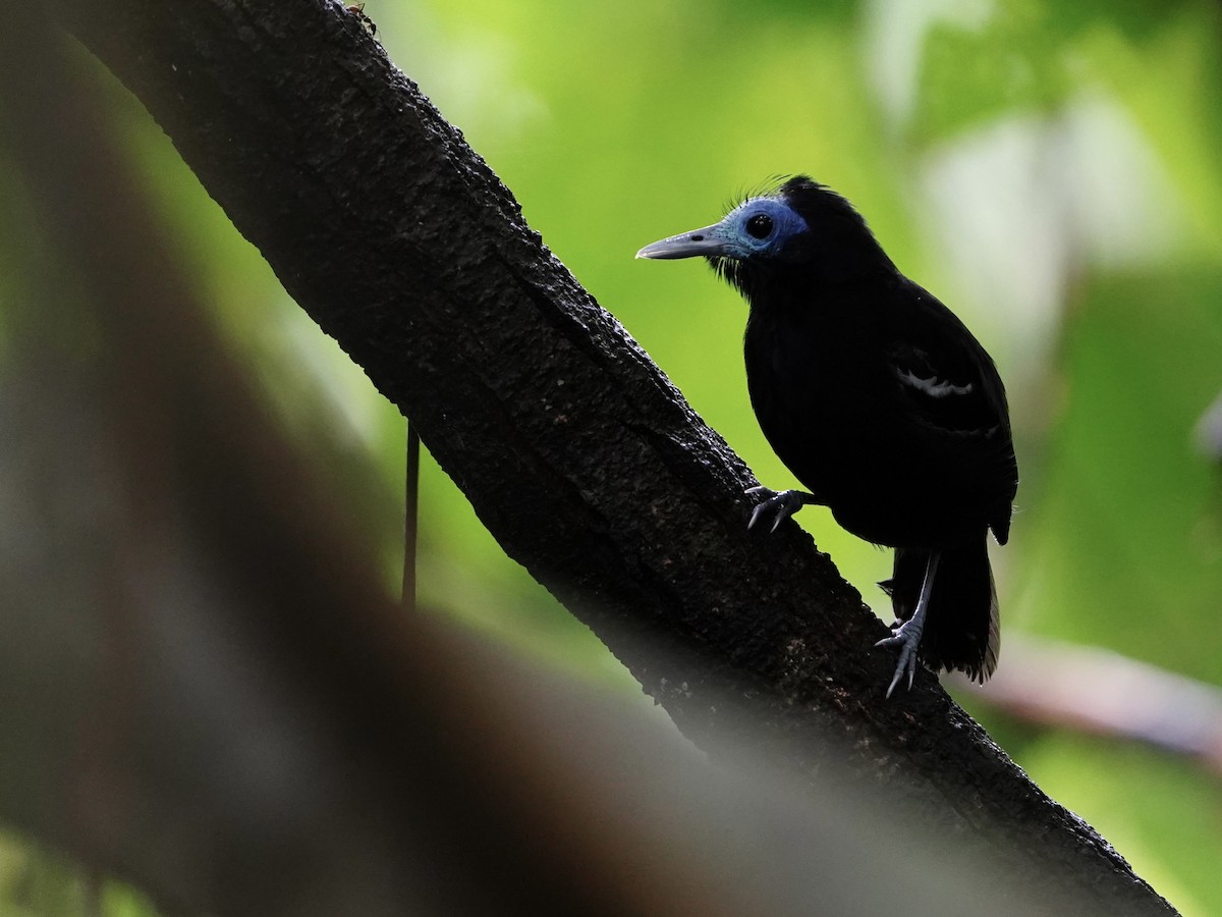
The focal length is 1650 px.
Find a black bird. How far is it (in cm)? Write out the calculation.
Pixel: (872, 410)
Edges: (765, 194), (996, 662)
Size in pixels = sqrt((996 - 765)**2 + (662 - 194)**2) = 522 px
Real size ~ 14.5 cm
Depth = focal length * real size / size in pixels = 1650 * 14.5 / 522 = 45.8 cm
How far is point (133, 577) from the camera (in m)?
0.248
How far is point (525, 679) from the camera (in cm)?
25.1
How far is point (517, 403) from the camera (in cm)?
36.1
